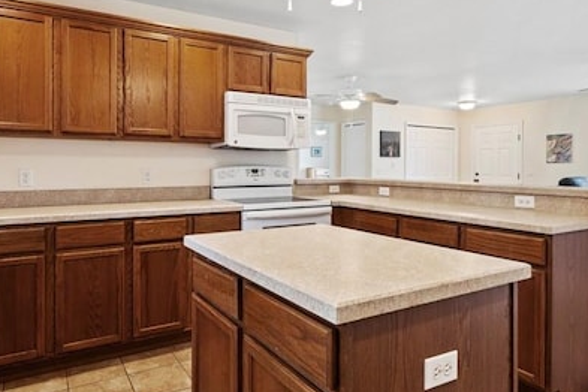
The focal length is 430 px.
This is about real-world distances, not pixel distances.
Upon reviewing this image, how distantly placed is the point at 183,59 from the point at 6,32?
45.6 inches

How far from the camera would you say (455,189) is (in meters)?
3.38

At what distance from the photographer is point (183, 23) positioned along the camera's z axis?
3.52 meters

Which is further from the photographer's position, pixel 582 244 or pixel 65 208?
pixel 65 208

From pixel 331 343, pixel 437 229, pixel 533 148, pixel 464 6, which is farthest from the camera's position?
pixel 533 148

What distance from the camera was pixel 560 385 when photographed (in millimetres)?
2290

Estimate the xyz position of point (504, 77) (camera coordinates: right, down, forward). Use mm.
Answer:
(2920, -1666, 6132)

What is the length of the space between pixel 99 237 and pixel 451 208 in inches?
91.1

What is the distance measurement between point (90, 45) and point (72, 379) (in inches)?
84.3

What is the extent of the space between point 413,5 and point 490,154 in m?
6.15

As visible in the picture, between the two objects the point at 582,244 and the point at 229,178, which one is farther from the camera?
the point at 229,178

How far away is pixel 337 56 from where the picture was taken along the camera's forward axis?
5063mm

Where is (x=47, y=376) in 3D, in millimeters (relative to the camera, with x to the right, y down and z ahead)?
(-1470, 1067, 2522)

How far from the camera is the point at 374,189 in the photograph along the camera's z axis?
13.9 feet

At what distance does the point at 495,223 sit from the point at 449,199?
1027 millimetres

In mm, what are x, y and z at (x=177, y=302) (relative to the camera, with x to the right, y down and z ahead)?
(-786, 711, 2871)

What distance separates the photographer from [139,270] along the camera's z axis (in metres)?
2.72

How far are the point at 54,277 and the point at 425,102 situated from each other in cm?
737

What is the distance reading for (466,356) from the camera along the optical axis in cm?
122

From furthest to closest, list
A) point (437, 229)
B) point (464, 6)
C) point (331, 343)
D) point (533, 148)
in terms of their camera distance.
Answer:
point (533, 148) → point (464, 6) → point (437, 229) → point (331, 343)

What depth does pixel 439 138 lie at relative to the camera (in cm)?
905

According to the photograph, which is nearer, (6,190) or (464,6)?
(6,190)

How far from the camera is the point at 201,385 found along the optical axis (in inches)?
66.7
